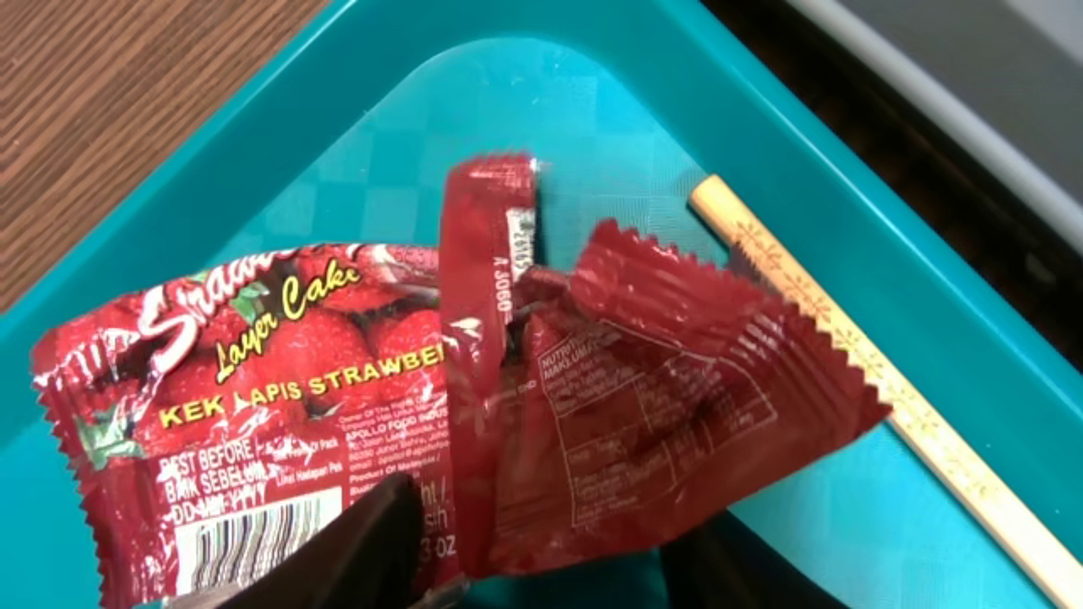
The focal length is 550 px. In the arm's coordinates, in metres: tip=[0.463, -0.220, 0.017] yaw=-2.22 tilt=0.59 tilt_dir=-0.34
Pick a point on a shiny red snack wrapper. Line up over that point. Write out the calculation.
Shiny red snack wrapper: pixel (559, 373)
Spot straight below the gripper: (537, 500)
Error right in the image: about 0.006 m
Error up in the image: about 0.023 m
Image right, in the arm's axes = (cos(yaw), sin(yaw)) = (cos(-2.22), sin(-2.22)) = (-0.605, -0.797)
Image up, in the arm's axes = (-sin(yaw), cos(yaw)) = (0.797, -0.605)
Move = error right * image right + error up * image up = 0.006 * (-0.605, -0.797) + 0.023 * (0.797, -0.605) = (0.015, -0.019) m
New position = tip + move = (0.463, -0.220) + (0.015, -0.019) = (0.478, -0.239) m
Distance to move = sqrt(0.015^2 + (-0.019)^2) = 0.024 m
Lined up before moving (within 0.02 m)? 0.024 >= 0.02, so no
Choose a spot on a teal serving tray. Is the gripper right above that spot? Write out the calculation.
Teal serving tray: pixel (709, 153)
Spot straight below the gripper: (537, 500)
Error right in the image: about 0.031 m
Error up in the image: about 0.065 m
Image right, in the arm's axes = (cos(yaw), sin(yaw)) = (cos(-2.22), sin(-2.22)) = (-0.605, -0.797)
Image up, in the arm's axes = (-sin(yaw), cos(yaw)) = (0.797, -0.605)
Move = error right * image right + error up * image up = 0.031 * (-0.605, -0.797) + 0.065 * (0.797, -0.605) = (0.033, -0.064) m
New position = tip + move = (0.463, -0.220) + (0.033, -0.064) = (0.496, -0.284) m
Distance to move = sqrt(0.033^2 + (-0.064)^2) = 0.072 m
Lined up (within 0.02 m)? 0.072 >= 0.02, so no
